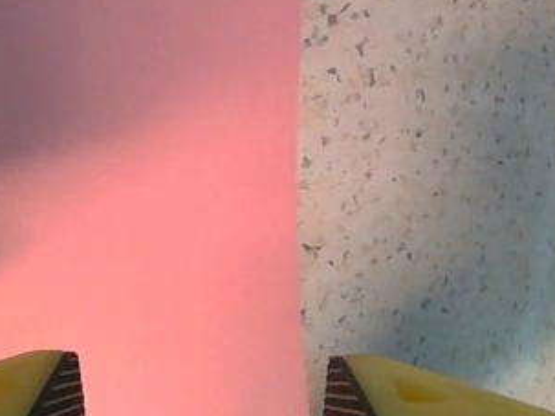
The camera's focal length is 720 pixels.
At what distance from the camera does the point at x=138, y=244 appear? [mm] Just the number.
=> 139
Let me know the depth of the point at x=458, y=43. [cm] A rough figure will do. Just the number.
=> 20
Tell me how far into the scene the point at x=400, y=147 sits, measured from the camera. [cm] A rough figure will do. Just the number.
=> 19
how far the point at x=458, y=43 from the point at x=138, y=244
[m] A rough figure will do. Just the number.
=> 0.11
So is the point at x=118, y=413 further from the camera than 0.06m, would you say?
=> Yes.
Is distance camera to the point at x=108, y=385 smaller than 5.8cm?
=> No.
